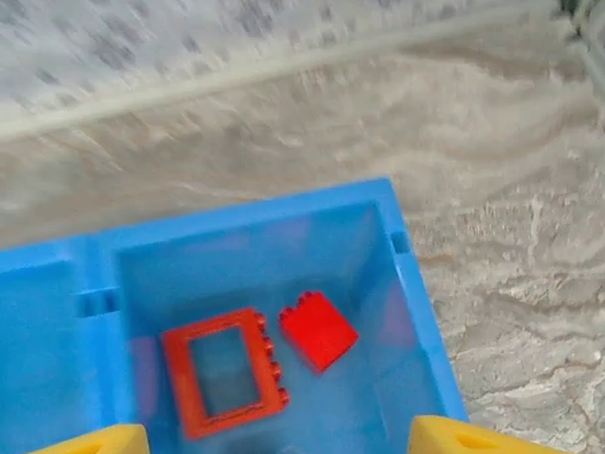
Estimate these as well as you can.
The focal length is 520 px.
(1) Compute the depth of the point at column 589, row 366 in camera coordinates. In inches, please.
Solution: 13.9
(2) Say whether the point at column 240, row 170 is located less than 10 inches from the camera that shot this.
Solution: no
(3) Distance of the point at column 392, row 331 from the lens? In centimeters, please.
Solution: 27.7
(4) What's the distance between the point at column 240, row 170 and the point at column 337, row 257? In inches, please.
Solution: 5.0
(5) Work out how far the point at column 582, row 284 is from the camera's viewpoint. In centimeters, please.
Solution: 37.6
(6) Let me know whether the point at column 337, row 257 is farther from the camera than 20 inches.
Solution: no
